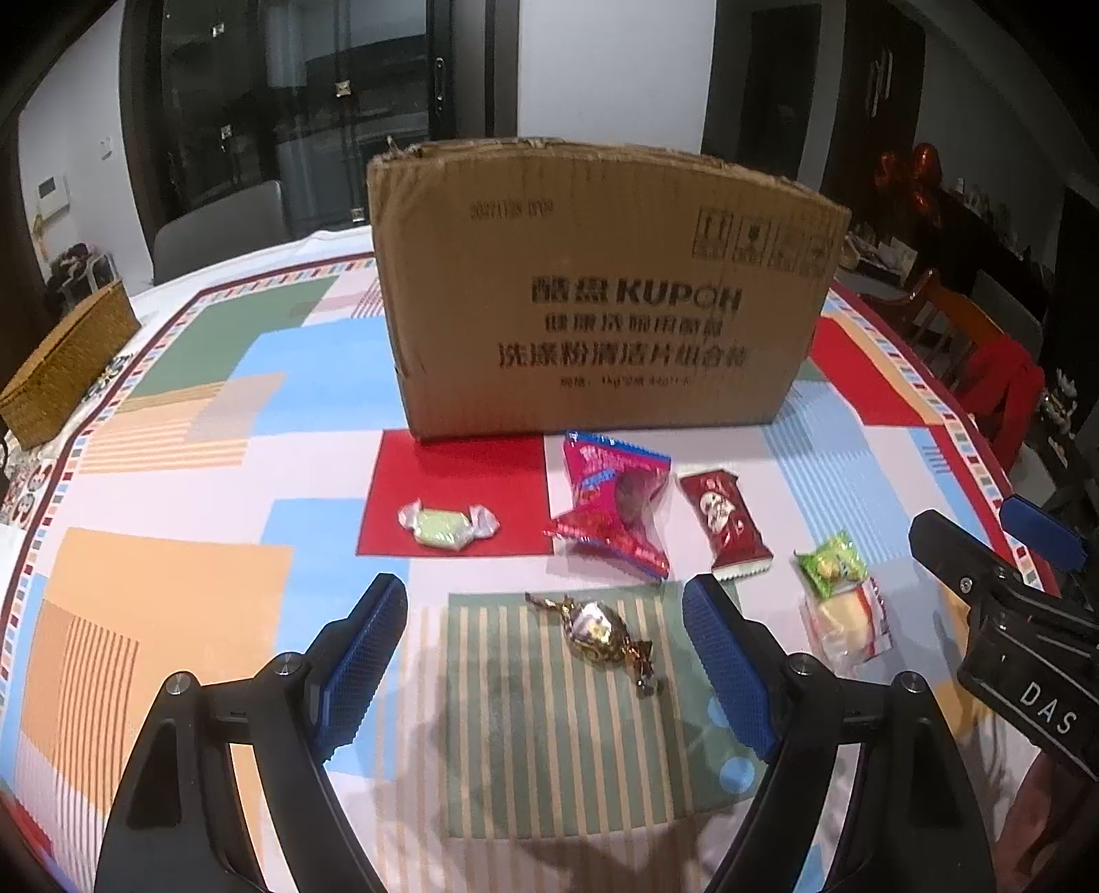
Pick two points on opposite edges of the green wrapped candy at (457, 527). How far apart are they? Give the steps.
Actual size ~ 4.6 cm
Endpoints: (400, 524), (497, 530)
Apparent size = sqrt((497 - 400)**2 + (530 - 524)**2) = 97 px
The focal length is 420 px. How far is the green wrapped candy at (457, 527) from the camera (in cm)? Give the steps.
Distance = focal length * actual size / apparent size = 420 * 4.6 / 97 = 19.9 cm
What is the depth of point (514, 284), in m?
0.167
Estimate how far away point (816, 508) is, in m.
0.210
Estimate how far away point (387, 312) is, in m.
0.170
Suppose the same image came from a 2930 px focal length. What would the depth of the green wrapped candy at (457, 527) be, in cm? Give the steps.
Distance = focal length * actual size / apparent size = 2930 * 4.6 / 97 = 138.9 cm
